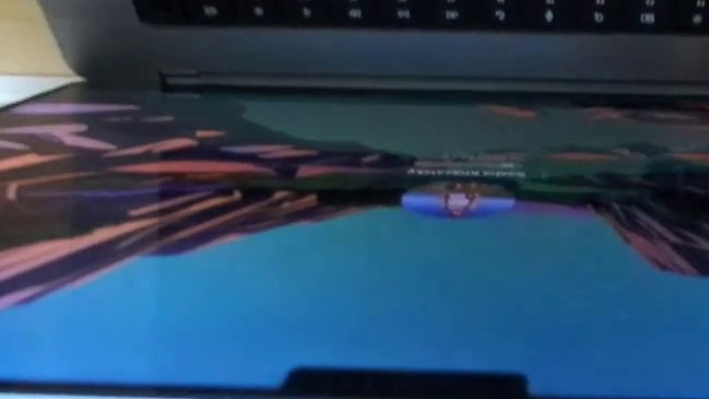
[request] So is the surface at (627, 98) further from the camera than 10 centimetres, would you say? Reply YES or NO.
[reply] YES
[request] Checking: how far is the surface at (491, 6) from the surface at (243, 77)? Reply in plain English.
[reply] The distance is about 10.5 centimetres.
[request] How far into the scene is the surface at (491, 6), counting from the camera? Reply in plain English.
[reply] It's about 30.2 centimetres away.
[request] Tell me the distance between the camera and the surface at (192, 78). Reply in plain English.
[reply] About 34.7 centimetres from the camera.
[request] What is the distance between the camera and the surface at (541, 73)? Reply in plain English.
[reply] I'd say 31.6 centimetres.
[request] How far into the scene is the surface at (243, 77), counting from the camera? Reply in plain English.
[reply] It's roughly 34.2 centimetres from the lens.
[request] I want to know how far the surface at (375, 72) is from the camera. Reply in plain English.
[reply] The surface at (375, 72) sits about 33.1 centimetres away.
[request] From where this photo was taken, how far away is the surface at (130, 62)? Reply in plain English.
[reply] I'd estimate 34.9 centimetres.
